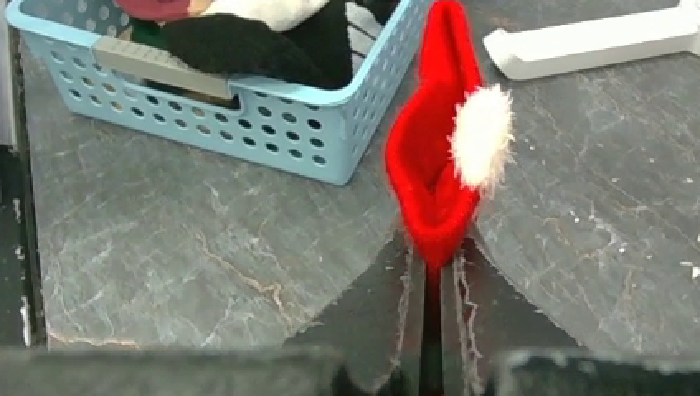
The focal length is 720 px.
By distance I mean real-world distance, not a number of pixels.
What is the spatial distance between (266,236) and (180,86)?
0.10 metres

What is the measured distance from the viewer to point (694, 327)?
36.4 centimetres

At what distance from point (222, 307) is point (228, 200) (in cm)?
7.1

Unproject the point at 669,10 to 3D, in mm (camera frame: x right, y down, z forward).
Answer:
(241, -141, 504)

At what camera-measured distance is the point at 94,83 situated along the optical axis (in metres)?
0.44

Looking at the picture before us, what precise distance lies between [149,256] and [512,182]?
213mm

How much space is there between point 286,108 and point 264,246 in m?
0.08

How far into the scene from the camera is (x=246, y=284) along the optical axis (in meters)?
0.39

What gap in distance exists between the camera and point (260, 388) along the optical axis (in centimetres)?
3.4

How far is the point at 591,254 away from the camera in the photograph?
396 mm

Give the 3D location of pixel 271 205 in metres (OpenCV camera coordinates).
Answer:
(-0.044, 0.003, 0.427)

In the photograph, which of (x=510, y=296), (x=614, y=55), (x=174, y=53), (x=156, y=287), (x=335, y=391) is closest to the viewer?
(x=335, y=391)

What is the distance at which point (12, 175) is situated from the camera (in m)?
0.45

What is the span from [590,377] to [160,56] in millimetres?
376

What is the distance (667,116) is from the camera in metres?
0.46

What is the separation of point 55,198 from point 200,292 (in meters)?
0.11

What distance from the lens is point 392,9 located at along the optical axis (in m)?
0.44

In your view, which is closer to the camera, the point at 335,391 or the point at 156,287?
the point at 335,391

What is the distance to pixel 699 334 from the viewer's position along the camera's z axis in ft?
1.19

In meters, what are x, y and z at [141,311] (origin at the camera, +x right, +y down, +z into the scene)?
(-0.105, 0.057, 0.387)

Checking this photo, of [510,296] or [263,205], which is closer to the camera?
[510,296]

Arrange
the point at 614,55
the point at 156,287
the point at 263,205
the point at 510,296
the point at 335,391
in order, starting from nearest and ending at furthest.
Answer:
1. the point at 335,391
2. the point at 510,296
3. the point at 156,287
4. the point at 263,205
5. the point at 614,55

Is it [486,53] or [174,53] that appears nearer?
[174,53]
